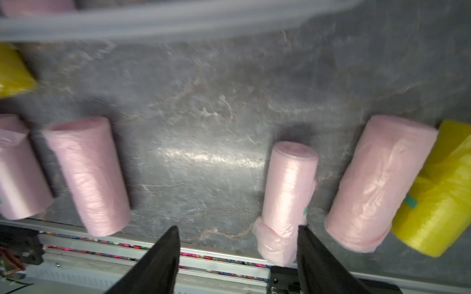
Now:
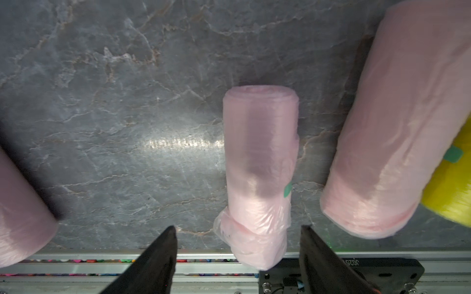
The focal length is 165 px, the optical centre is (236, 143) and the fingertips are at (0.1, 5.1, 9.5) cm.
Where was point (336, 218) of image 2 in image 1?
[335, 235]
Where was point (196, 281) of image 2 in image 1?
[216, 278]
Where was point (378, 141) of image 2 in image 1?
[363, 189]
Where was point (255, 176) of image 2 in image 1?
[286, 199]
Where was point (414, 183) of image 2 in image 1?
[384, 217]
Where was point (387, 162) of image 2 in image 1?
[367, 202]
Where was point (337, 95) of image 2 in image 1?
[341, 154]
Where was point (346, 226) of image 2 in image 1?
[341, 241]
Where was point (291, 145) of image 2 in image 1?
[311, 184]
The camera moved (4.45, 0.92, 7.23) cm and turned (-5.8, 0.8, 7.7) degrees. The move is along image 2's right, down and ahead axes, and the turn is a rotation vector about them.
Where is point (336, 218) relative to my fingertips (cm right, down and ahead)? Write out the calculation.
Same point in image 1: (335, 235)
Lens distortion: small, but non-square pixels can throw off triangulation
Depth ≈ 12.9 cm
Right of the camera ≈ 7.8 cm
Down from the camera ≈ 5.5 cm
Offset = (right, down, depth) − fingertips = (7.8, 5.5, 12.9) − (0.1, 5.1, 9.5) = (7.7, 0.4, 3.4) cm
Is that point where the fingertips would close? no
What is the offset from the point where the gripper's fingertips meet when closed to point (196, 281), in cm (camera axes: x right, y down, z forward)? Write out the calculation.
Same point in image 1: (216, 278)
Lens distortion: small
Corrected for the turn = (216, 278) rotated by (5.8, -0.8, -7.7) degrees = (231, 254)
Disparity in x = 231 − 196 = 35 px
Pixels from centre = 231 − 236 = -5 px
Depth = (focal length × move right − pixels from centre × move ahead) / disparity = (165 × 4.45 − (-5) × 7.23) / 35 = (734.25 − (-36.15)) / 35 = 770.4 / 35 = 22.0 cm
Right of the camera ≈ -5.3 cm
Down from the camera ≈ 17.3 cm
Offset = (right, down, depth) − fingertips = (-5.3, 17.3, 22.0) − (0.1, 5.1, 9.5) = (-5.4, 12.2, 12.5) cm
Is that point where the fingertips would close? no
